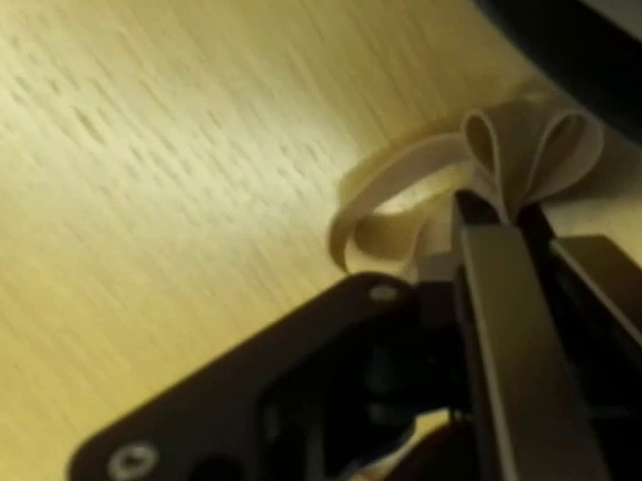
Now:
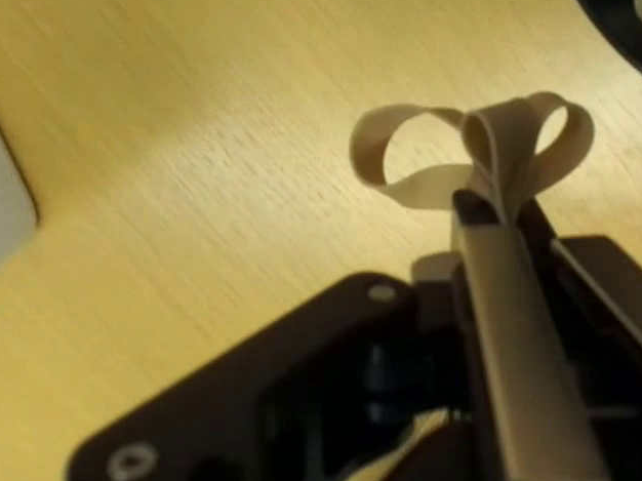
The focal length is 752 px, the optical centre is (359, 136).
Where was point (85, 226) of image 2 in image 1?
out of view
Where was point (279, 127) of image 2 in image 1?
out of view
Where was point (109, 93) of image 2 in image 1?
out of view
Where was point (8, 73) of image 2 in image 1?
out of view
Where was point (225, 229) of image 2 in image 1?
out of view
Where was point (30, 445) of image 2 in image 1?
out of view
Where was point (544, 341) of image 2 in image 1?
on the gripper
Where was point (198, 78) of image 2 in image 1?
out of view
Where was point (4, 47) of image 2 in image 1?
out of view
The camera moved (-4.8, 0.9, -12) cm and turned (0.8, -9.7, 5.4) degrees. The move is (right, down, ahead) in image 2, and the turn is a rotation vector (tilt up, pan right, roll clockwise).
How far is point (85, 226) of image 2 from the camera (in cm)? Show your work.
In image 1: out of view, so can't triangulate
Depth ≈ 36.5 cm
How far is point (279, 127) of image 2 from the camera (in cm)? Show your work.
In image 1: out of view, so can't triangulate
Depth ≈ 32.1 cm
